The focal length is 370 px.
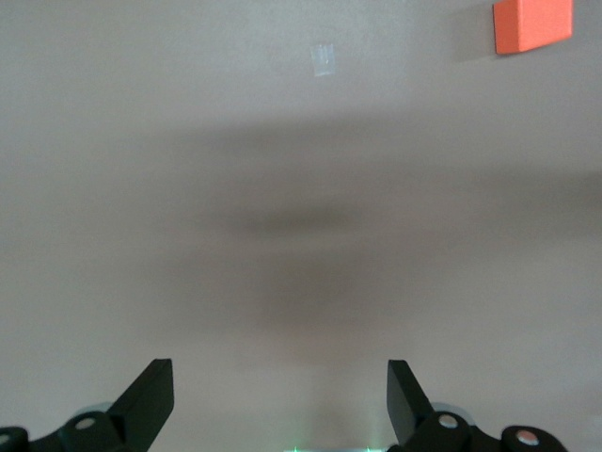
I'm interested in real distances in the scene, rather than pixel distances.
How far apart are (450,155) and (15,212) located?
55.3 centimetres

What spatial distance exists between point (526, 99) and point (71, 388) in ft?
2.534

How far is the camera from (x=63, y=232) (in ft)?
1.560

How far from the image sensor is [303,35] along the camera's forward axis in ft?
1.271

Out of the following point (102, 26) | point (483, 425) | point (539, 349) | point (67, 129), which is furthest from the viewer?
point (483, 425)

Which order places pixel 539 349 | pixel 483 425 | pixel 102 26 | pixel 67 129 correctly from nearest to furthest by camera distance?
pixel 102 26
pixel 67 129
pixel 539 349
pixel 483 425

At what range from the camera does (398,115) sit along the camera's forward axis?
422mm

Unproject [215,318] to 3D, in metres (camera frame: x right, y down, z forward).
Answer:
(-0.129, 0.130, 0.534)

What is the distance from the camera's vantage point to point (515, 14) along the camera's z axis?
347 millimetres

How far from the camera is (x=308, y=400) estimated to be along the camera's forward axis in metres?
0.604

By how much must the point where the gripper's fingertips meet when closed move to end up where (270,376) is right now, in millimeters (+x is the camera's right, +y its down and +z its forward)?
(-43, 171, 416)

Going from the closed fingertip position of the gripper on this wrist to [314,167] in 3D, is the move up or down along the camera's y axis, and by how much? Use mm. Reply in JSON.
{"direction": "up", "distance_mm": 139}

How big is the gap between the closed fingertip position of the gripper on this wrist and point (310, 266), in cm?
33.7

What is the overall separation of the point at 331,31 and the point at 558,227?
385 millimetres

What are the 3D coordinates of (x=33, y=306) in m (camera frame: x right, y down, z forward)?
(-0.391, 0.110, 0.522)

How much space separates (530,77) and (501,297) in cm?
29.5

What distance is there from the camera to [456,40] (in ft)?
1.282

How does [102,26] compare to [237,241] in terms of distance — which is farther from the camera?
[237,241]

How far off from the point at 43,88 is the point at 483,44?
19.27 inches

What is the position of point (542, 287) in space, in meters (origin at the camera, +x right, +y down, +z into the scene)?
(0.343, 0.083, 0.520)

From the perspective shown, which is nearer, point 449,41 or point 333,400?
point 449,41

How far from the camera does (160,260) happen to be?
494 mm

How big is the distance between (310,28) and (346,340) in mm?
420

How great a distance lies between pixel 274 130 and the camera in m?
0.427

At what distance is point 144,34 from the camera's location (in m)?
0.385

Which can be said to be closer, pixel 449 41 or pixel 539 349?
pixel 449 41

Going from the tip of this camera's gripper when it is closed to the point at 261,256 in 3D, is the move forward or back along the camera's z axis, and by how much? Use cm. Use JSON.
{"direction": "forward", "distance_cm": 33.0}
